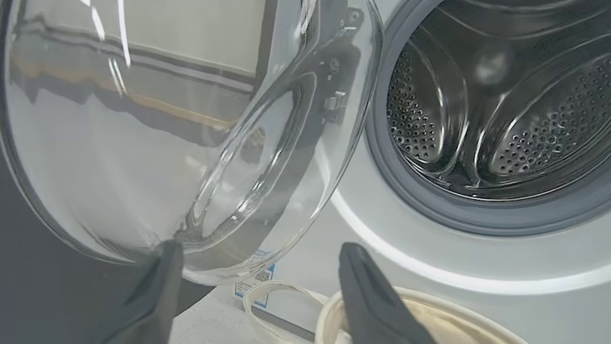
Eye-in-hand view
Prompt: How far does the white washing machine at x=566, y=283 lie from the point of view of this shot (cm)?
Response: 51.6

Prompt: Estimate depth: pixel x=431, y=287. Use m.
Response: 0.579

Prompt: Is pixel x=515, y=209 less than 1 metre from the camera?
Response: Yes.

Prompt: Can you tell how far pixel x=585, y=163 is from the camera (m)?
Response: 0.473

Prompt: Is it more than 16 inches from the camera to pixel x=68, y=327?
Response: No.

